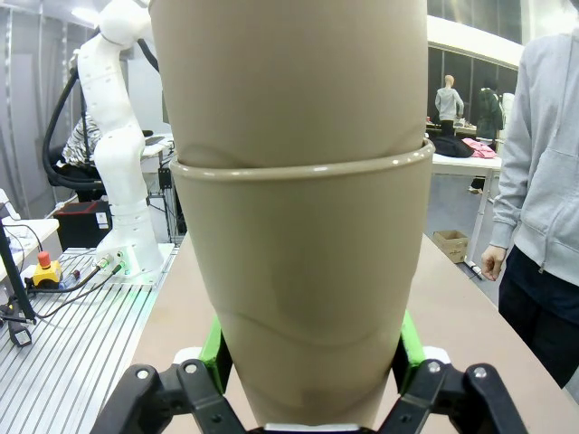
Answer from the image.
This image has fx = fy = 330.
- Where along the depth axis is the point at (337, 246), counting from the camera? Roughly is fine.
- 0.07 m.
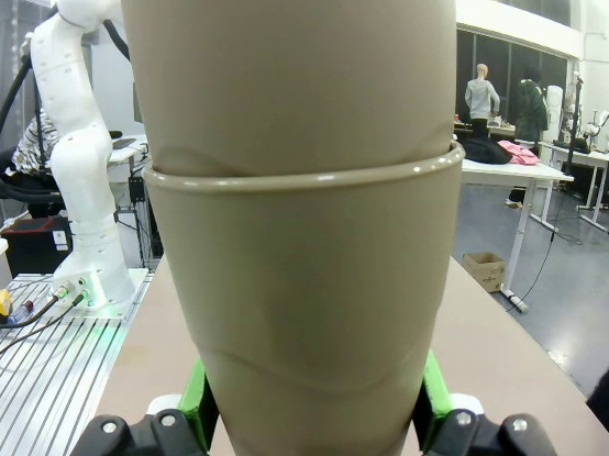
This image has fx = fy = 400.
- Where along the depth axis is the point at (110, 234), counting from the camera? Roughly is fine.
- 0.81 m.
